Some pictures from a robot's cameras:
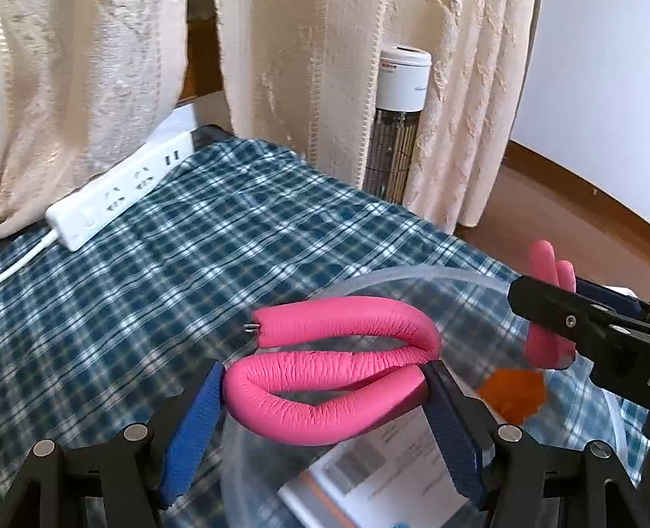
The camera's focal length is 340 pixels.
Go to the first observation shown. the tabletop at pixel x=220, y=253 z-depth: 10 inches.
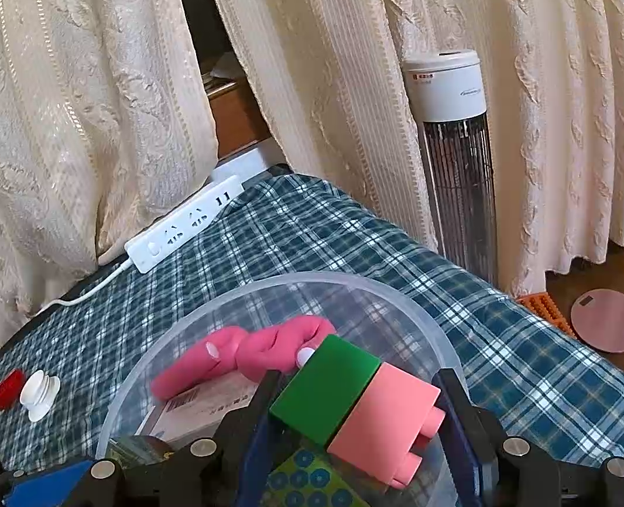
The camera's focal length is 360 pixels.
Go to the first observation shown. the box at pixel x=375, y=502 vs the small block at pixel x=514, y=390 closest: The box.
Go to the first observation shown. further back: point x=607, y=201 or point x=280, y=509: Point x=607, y=201.
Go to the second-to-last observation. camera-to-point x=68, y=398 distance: 6 inches.
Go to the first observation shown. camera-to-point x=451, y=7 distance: 20 inches.
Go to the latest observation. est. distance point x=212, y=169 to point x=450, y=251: 17 inches.
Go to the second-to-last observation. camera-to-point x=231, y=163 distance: 14 inches.
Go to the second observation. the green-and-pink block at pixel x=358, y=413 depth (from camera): 4 inches.
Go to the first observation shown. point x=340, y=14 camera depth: 13 inches.
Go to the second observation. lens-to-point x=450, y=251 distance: 25 inches.
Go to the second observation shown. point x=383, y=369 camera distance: 4 inches.
